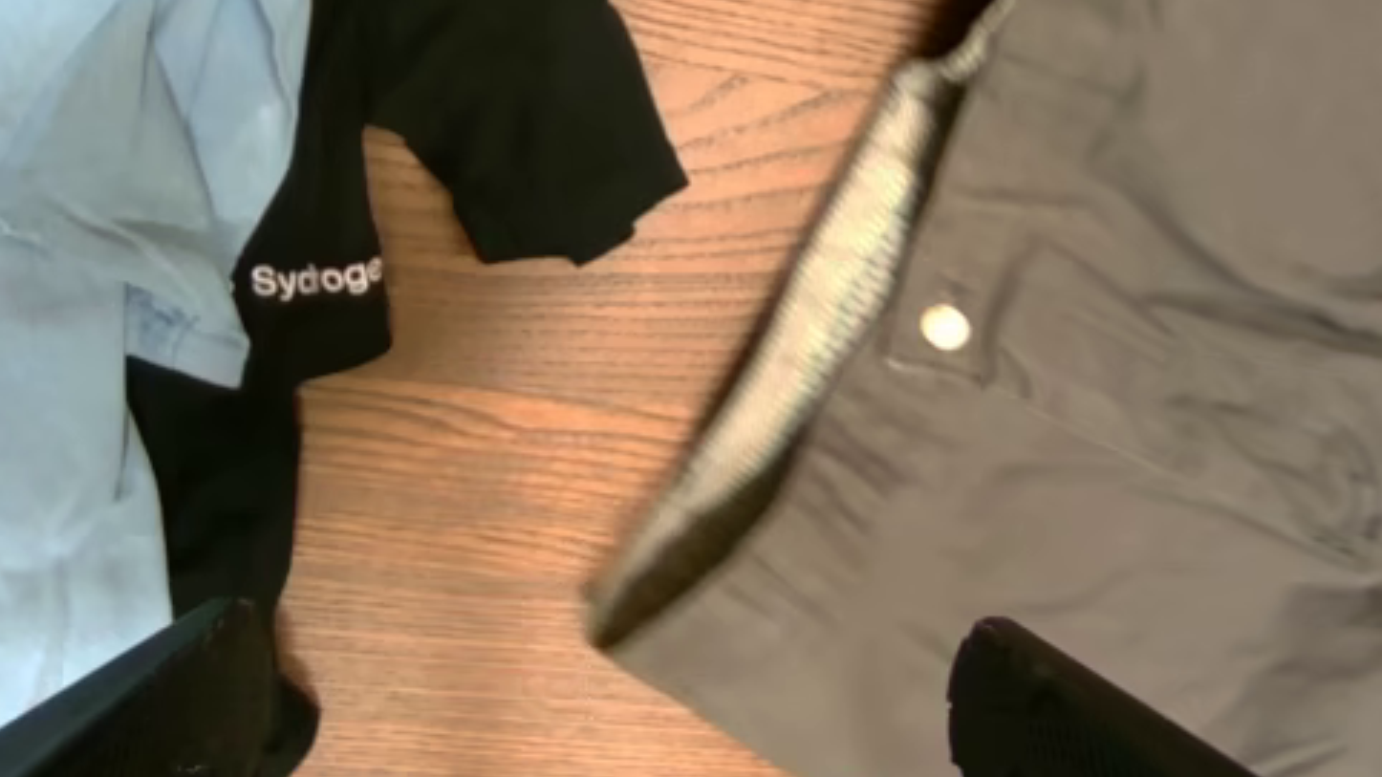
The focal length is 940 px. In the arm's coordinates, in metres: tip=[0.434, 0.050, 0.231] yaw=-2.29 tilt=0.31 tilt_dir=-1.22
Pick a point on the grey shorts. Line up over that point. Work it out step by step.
Grey shorts: pixel (1125, 405)
Spot straight below the gripper: (510, 293)
Offset right in the picture ~ 0.240 m
Offset up in the picture ~ -0.046 m
Picture right, in the arm's axes = (cos(yaw), sin(yaw)) = (cos(-2.29), sin(-2.29)) = (-0.659, -0.752)
Picture up, in the arm's axes = (-sin(yaw), cos(yaw)) = (0.752, -0.659)
Move = offset right * picture right + offset up * picture up = 0.240 * (-0.659, -0.752) + (-0.046) * (0.752, -0.659) = (-0.193, -0.150) m
Goal = tip + move = (0.434, 0.050) + (-0.193, -0.150) = (0.241, -0.100) m
Length of the move = sqrt((-0.193)**2 + (-0.150)**2) = 0.244 m
Lined up before moving (within 0.02 m)? 0.244 >= 0.02, so no
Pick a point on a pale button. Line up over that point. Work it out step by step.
Pale button: pixel (941, 319)
Spot straight below the gripper: (510, 293)
Offset right in the picture ~ 0.160 m
Offset up in the picture ~ -0.011 m
Picture right, in the arm's axes = (cos(yaw), sin(yaw)) = (cos(-2.29), sin(-2.29)) = (-0.659, -0.752)
Picture up, in the arm's axes = (-sin(yaw), cos(yaw)) = (0.752, -0.659)
Move = offset right * picture right + offset up * picture up = 0.160 * (-0.659, -0.752) + (-0.011) * (0.752, -0.659) = (-0.114, -0.113) m
Goal = tip + move = (0.434, 0.050) + (-0.114, -0.113) = (0.320, -0.063) m
Length of the move = sqrt((-0.114)**2 + (-0.113)**2) = 0.161 m
Lined up before moving (within 0.02 m)? 0.161 >= 0.02, so no
